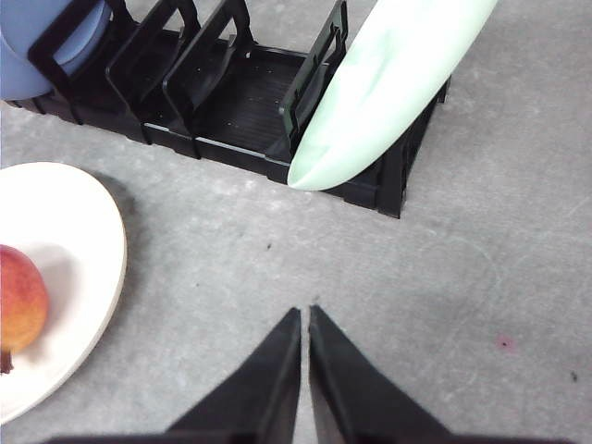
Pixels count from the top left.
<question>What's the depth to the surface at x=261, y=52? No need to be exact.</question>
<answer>36 centimeters, roughly.</answer>
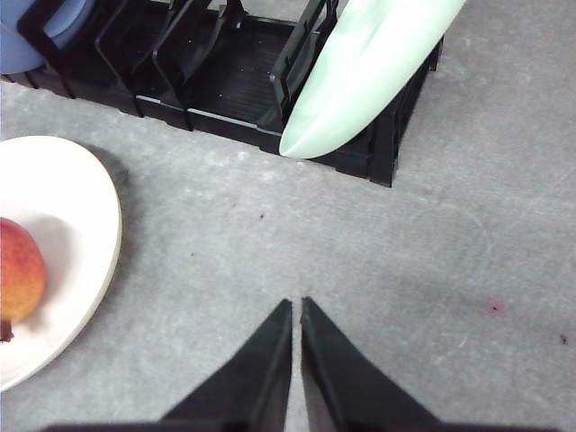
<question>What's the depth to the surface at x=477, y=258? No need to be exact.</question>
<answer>25 centimeters, roughly.</answer>
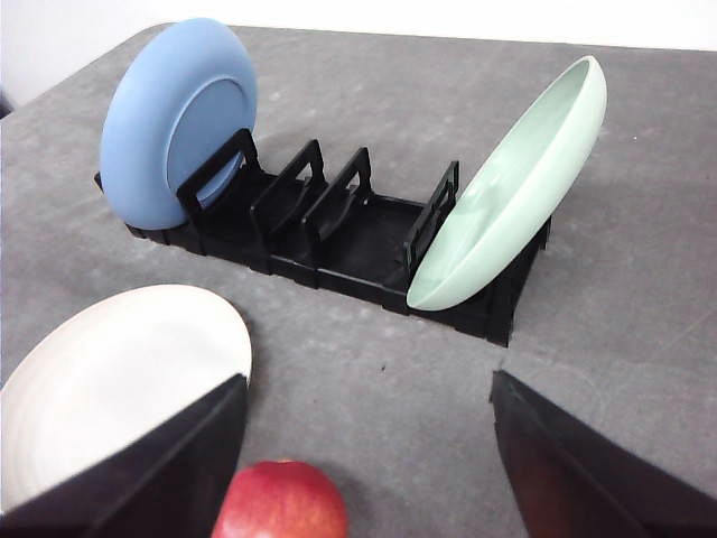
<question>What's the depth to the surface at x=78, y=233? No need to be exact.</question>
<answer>56 centimeters, roughly.</answer>
